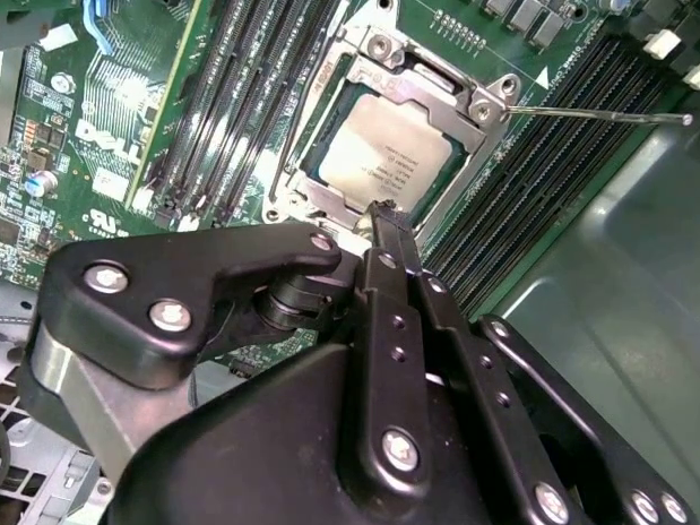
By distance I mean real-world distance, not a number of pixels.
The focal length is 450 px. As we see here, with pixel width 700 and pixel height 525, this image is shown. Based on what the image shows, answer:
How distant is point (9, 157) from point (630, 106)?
25.0 centimetres

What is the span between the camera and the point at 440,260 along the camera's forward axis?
208 millimetres

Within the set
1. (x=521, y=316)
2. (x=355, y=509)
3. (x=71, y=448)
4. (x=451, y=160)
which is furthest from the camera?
(x=71, y=448)

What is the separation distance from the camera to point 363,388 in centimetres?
7.3

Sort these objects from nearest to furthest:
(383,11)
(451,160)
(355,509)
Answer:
(355,509), (383,11), (451,160)

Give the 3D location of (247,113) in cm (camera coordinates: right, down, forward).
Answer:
(-3.9, -5.7, 17.1)

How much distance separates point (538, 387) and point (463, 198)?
3.98 inches

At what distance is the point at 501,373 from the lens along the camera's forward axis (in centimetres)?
9.7

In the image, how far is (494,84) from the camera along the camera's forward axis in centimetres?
16.8

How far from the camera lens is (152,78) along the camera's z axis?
16.7 centimetres

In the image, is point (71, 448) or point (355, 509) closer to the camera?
point (355, 509)

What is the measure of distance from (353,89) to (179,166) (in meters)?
0.076

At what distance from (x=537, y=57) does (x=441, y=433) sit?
14.6cm

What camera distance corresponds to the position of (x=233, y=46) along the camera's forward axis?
15.9 cm

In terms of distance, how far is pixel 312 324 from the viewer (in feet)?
0.379

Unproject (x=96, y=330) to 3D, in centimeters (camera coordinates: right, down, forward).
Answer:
(-3.8, 1.0, 6.7)

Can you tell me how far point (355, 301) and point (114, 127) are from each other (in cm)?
13.3

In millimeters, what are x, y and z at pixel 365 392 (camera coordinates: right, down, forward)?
(3, 21, 72)

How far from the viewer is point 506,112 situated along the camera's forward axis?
0.171 m

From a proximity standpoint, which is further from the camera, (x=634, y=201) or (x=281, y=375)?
(x=634, y=201)

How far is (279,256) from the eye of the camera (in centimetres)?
10.3
